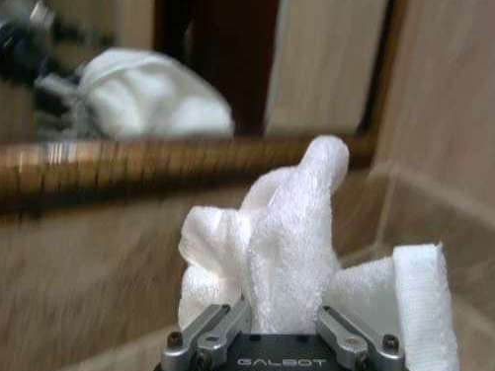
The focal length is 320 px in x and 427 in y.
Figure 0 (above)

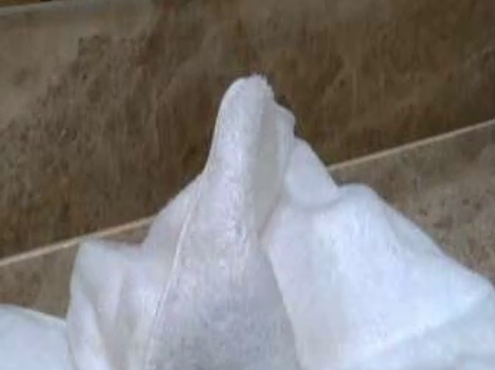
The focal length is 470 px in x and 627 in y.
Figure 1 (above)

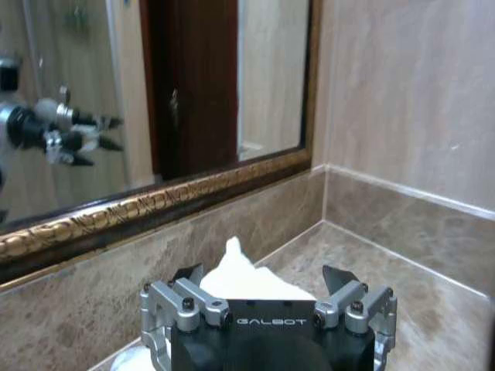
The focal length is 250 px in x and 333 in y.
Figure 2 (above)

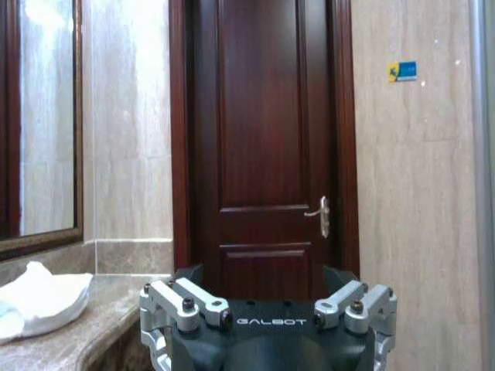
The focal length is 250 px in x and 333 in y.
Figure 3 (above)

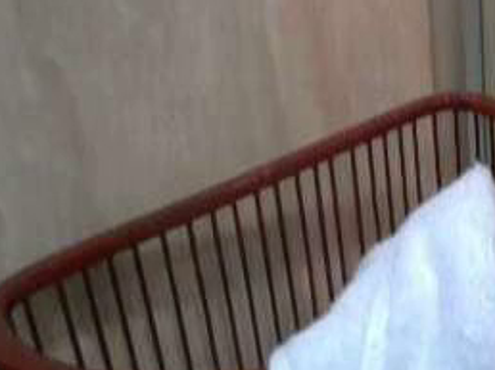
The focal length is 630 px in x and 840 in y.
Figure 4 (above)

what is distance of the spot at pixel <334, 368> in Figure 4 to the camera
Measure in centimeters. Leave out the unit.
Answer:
27
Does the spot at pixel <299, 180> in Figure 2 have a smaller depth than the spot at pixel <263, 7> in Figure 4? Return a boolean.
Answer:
false
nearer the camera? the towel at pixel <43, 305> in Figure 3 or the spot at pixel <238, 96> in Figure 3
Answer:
towel at pixel <43, 305> in Figure 3
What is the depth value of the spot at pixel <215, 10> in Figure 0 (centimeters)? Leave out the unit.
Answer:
110
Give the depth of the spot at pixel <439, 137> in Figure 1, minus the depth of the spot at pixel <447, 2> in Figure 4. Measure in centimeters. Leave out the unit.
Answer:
-12
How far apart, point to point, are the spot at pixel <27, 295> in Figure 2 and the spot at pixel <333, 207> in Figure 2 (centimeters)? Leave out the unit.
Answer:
61
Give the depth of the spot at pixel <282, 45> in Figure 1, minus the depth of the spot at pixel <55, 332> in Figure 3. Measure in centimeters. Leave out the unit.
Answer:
-35
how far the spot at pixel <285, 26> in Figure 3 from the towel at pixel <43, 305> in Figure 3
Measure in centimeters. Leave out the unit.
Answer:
123
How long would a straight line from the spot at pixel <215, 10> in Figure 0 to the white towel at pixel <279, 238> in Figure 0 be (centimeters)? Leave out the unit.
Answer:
104
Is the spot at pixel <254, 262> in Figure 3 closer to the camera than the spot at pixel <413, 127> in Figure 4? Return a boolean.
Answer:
false
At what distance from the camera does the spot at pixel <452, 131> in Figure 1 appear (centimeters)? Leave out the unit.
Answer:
45
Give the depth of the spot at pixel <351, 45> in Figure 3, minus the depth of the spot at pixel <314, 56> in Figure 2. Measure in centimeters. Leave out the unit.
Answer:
57
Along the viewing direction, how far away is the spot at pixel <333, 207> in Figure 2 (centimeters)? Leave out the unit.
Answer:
67
